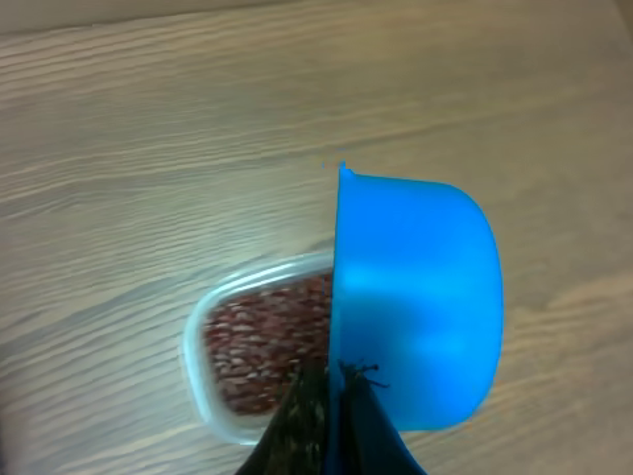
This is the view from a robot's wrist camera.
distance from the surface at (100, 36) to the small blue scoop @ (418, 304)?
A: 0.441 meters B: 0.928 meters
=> A
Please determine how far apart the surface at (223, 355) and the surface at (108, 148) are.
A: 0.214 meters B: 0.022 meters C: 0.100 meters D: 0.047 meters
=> A
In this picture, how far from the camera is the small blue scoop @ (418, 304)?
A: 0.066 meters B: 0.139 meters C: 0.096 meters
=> C
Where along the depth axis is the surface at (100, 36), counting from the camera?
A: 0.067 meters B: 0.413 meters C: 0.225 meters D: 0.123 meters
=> B
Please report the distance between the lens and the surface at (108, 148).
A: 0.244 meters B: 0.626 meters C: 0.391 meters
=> C
